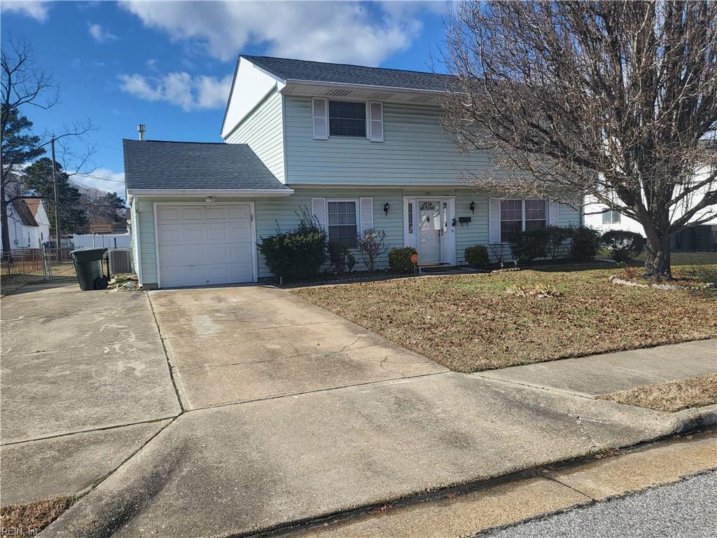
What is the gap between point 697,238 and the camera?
2209 centimetres

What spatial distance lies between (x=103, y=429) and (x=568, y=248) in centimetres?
1633

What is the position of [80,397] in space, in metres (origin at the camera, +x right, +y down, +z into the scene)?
(-2.81, 1.30, 5.02)

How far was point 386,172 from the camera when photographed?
48.1 feet

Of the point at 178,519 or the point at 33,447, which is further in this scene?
the point at 33,447

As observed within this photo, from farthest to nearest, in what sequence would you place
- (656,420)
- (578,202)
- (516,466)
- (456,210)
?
(456,210), (578,202), (656,420), (516,466)

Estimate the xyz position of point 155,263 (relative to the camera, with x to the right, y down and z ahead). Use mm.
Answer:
(-5286, -155, 12898)

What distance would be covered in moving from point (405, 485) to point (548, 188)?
9615 mm

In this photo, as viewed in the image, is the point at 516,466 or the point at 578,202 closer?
the point at 516,466

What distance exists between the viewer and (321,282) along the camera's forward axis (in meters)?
13.3

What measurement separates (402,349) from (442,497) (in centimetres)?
354

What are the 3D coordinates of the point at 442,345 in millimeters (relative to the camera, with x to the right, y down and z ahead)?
(1152, 1046, 6832)

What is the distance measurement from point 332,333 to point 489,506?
4.74m

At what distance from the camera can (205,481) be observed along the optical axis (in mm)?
3398

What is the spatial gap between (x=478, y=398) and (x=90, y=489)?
3.37m

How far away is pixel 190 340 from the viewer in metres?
7.32

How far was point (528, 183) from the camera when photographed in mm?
11578

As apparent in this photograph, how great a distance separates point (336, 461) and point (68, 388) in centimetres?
336

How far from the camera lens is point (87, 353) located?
262 inches

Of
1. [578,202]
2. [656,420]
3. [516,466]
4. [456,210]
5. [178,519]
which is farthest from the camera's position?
[456,210]

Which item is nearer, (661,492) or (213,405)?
(661,492)

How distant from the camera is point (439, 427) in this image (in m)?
4.26

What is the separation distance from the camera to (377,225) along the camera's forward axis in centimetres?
1543
